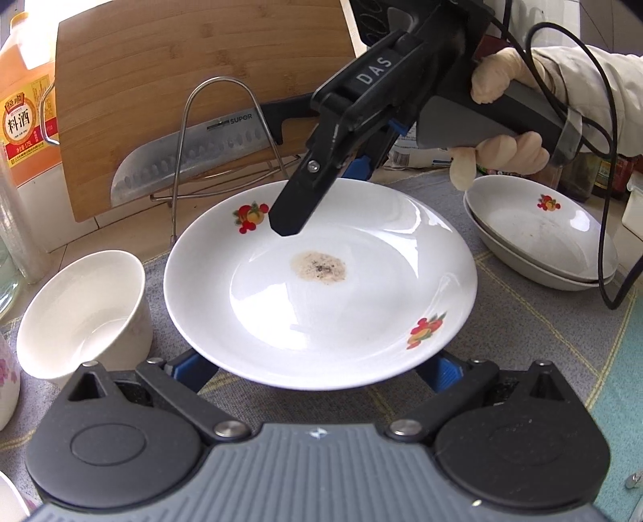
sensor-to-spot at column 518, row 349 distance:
17.0 cm.
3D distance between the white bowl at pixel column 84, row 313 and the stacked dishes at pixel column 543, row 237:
44.6 cm.
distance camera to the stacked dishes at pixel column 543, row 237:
26.7 cm.
